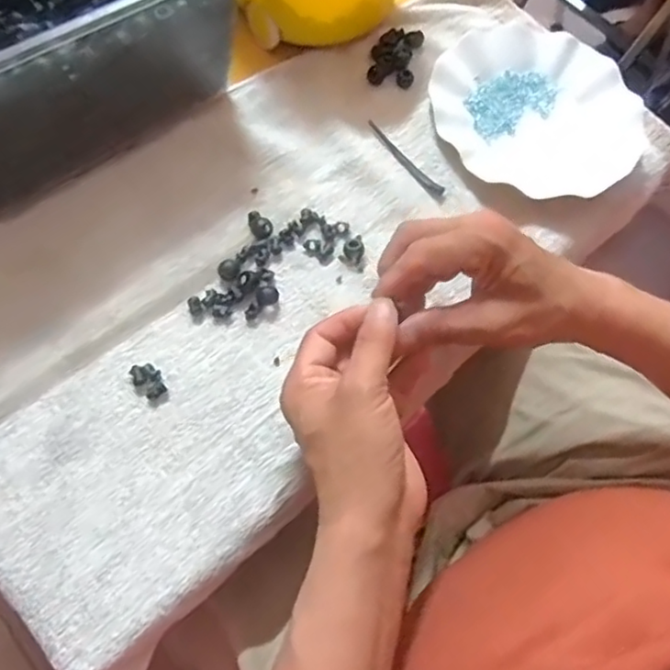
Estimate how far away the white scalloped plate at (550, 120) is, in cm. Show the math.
Endpoints: (431, 110), (645, 110)
Real span: about 18.6 cm
Apparent span = 645 - 431 = 214 px
Focal length: about 620 px
Depth = focal length * real span / apparent span = 620 * 18.6 / 214 = 53.9 cm
